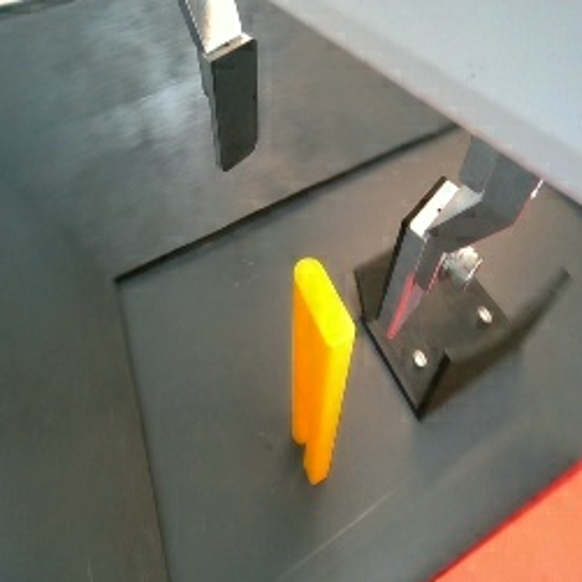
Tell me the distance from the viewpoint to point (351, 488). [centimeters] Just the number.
27.3
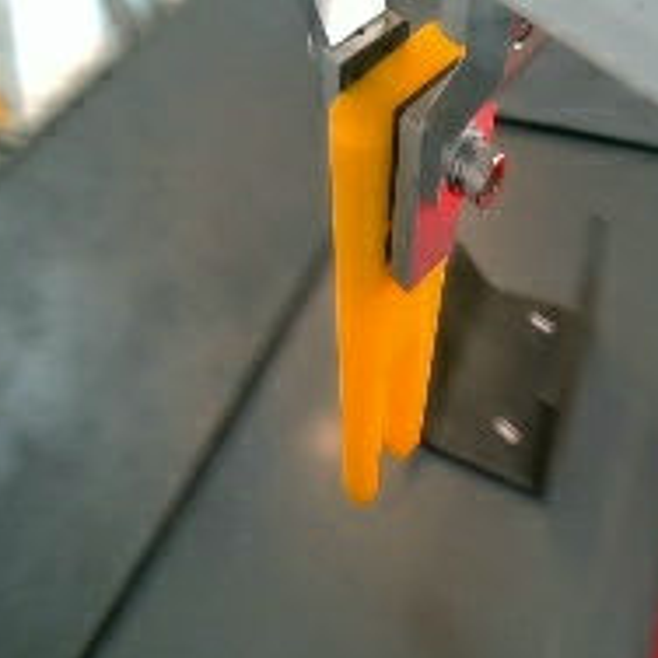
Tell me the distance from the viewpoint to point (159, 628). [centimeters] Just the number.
34.7
